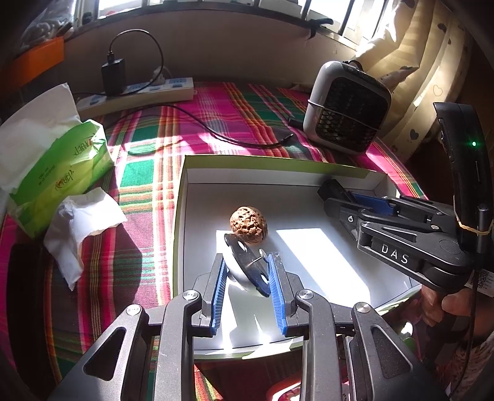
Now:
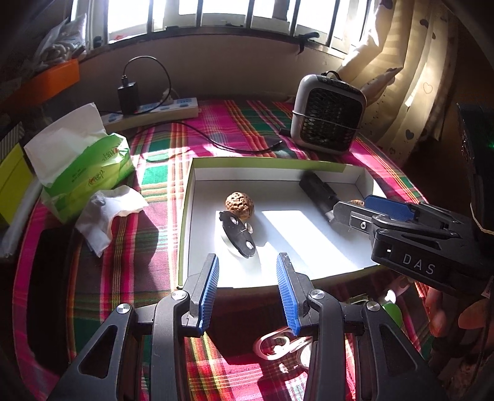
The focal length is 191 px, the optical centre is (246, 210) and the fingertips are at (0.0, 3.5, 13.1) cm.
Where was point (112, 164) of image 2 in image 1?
[84, 161]
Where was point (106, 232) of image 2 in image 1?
[77, 257]
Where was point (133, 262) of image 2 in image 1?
[113, 298]
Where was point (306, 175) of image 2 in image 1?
[326, 181]
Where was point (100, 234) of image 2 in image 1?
[71, 259]
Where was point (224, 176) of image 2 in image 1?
[226, 179]
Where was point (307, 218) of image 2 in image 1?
[328, 237]
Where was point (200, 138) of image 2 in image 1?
[195, 125]
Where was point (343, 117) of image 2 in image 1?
[365, 113]
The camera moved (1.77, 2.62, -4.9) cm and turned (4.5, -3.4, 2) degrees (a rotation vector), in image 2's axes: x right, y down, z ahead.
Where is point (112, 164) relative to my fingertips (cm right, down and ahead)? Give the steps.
Match in image 1: (84, 161)
Lens distortion: large, but it mostly cancels out here
Without the rotation = (84, 161) rotated by (-4.5, 3.4, -2) degrees = (104, 184)
Parallax in y = 184 - 164 = 20 px
Pixels from centre = 184 - 210 = -26 px
Depth = (focal length × move down - pixels from centre × move ahead) / parallax = (191 × 2.62 - (-26) × (-4.9)) / 20 = (500.42 - 127.4) / 20 = 373.02 / 20 = 18.7 cm
Right of the camera ≈ -16.5 cm
Down from the camera ≈ -5.5 cm
From the fingertips = (right, down, depth) - fingertips = (-16.5, -5.5, 18.7) - (0.0, 3.5, 13.1) = (-16.5, -9.0, 5.6) cm
Between the fingers? no
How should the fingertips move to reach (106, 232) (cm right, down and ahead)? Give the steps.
Match in image 1: (77, 257)
Lens distortion: too large to triangulate
Depth ≈ 15.2 cm
Right of the camera ≈ -14.1 cm
Down from the camera ≈ 2.2 cm
From the fingertips = (right, down, depth) - fingertips = (-14.1, 2.2, 15.2) - (0.0, 3.5, 13.1) = (-14.1, -1.3, 2.1) cm
Between the fingers? no
